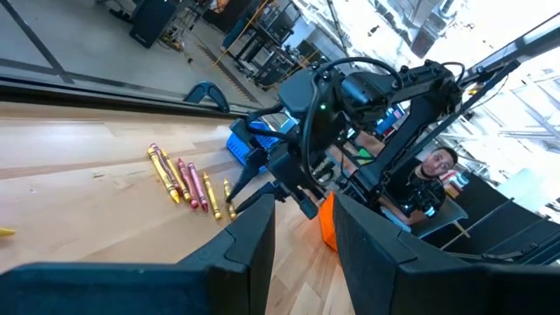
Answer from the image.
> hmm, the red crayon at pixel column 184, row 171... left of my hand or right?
Confirmed: left.
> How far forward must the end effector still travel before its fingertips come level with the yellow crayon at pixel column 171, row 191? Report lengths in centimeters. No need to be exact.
22cm along the approach axis.
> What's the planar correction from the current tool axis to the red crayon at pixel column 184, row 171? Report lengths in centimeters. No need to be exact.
Shift 15cm left and 10cm down.
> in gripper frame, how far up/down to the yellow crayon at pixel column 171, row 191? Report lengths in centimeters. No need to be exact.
The gripper should go 10cm down.
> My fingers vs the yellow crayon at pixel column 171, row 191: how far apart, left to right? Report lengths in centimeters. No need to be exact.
15cm left, approximately.
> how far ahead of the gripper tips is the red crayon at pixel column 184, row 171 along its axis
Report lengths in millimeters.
Around 275mm to go.
